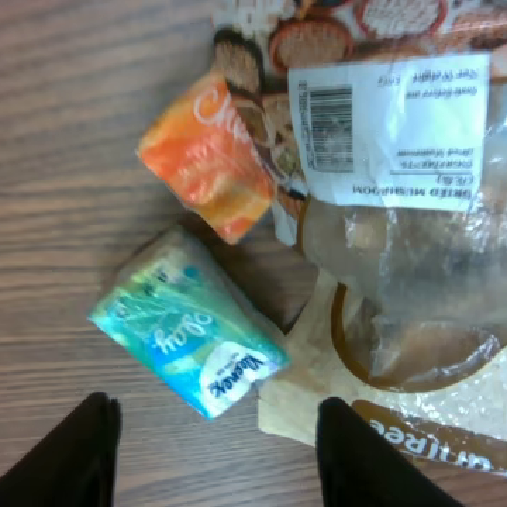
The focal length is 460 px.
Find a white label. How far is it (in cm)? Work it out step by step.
Position in the image: (387, 117)
Endpoints: (296, 132), (483, 132)
Size in the image = 483 - 296 = 187 px
Physical size ≈ 4.8 cm
Distance = focal length × physical size / size in the image = 460 × 4.8 / 187 = 11.8 cm
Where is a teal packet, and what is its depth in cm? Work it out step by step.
Position in the image: (173, 311)
Endpoints: (127, 263), (250, 386)
Size in the image = √((250 - 127)² + (386 - 263)²) = 174 px
Physical size ≈ 7.5 cm
Distance = focal length × physical size / size in the image = 460 × 7.5 / 174 = 19.8 cm
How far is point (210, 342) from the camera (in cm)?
18.9
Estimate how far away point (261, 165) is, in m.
0.162
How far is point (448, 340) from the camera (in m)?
0.162
